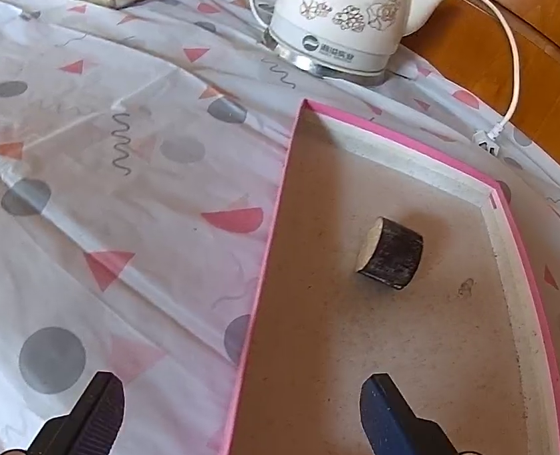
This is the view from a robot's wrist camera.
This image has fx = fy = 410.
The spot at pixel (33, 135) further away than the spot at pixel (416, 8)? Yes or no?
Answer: No
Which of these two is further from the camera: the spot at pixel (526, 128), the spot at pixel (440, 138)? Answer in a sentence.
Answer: Comparing how far the spot at pixel (526, 128) and the spot at pixel (440, 138) are from the camera, the farther is the spot at pixel (526, 128).
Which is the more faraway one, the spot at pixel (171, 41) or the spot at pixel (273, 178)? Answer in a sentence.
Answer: Of the pair the spot at pixel (171, 41) and the spot at pixel (273, 178), the one farther out is the spot at pixel (171, 41).
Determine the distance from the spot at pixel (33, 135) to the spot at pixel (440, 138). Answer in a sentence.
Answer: The spot at pixel (33, 135) and the spot at pixel (440, 138) are 13.0 inches apart.
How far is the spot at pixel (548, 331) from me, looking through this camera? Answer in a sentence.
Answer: From the viewpoint of this photo, the spot at pixel (548, 331) is 8.4 inches away.
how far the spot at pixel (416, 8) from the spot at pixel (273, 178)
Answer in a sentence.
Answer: The Euclidean distance from the spot at pixel (416, 8) to the spot at pixel (273, 178) measures 11.3 inches.
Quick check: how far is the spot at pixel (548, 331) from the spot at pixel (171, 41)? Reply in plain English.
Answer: Straight-line distance, the spot at pixel (548, 331) to the spot at pixel (171, 41): 16.1 inches.
